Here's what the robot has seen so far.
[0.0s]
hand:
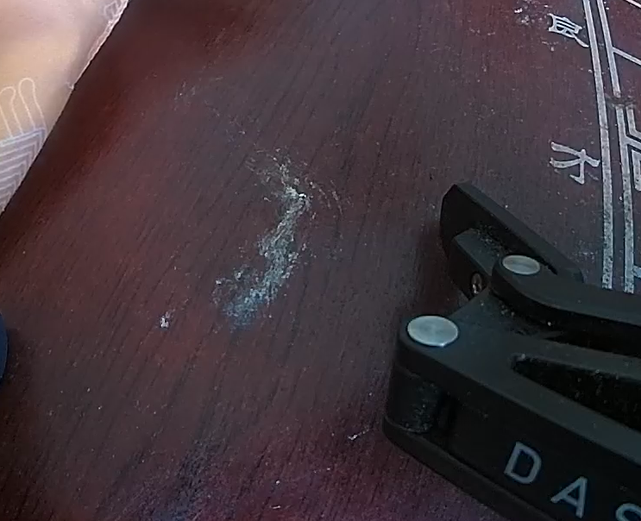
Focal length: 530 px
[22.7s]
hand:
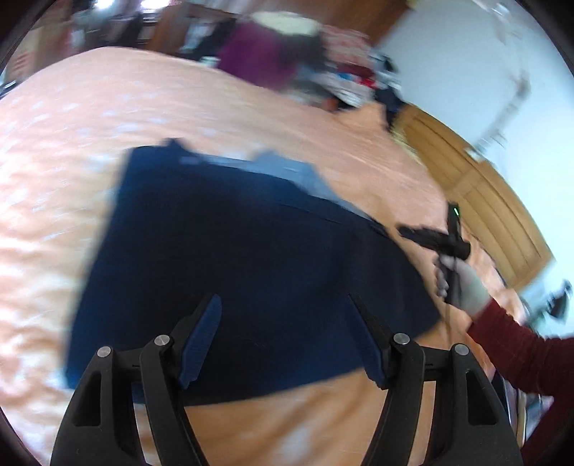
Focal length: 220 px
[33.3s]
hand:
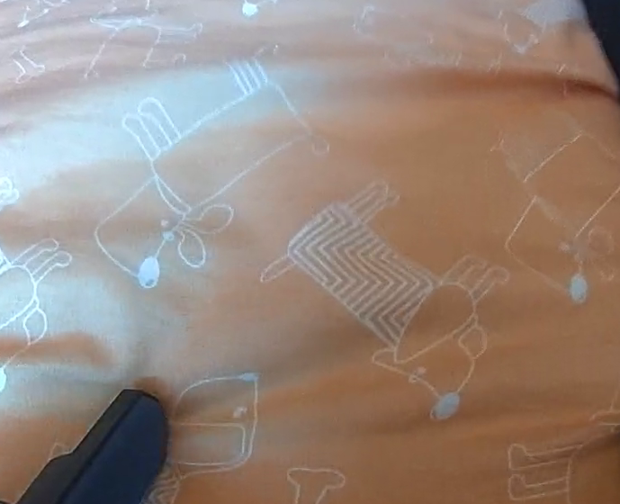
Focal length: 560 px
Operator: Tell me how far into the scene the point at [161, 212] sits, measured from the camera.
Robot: Its depth is about 6.1 inches.
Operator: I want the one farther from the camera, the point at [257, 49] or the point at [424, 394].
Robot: The point at [257, 49] is farther.
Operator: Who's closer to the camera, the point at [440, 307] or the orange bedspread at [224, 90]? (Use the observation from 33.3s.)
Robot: The point at [440, 307] is closer.
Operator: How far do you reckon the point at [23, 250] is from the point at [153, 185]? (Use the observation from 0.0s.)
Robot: Close to 1.3 inches.
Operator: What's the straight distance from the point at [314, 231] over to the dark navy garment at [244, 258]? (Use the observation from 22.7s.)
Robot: I get 4.8 inches.
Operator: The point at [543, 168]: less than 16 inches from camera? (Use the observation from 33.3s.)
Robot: Yes.
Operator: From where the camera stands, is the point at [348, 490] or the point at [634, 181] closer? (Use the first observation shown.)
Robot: That would be the point at [348, 490].
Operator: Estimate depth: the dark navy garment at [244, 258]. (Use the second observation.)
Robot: Estimated at 8.7 inches.
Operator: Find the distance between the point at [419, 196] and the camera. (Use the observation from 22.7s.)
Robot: The point at [419, 196] sits about 32.4 inches away.
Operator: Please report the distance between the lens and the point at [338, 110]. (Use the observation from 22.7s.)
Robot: I'd estimate 52.1 inches.
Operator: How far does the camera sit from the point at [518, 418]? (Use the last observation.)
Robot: Somewhere near 4.8 inches.
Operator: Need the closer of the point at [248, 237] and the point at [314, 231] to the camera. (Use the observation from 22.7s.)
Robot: The point at [248, 237], it seems.
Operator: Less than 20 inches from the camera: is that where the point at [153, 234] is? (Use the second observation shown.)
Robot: Yes.
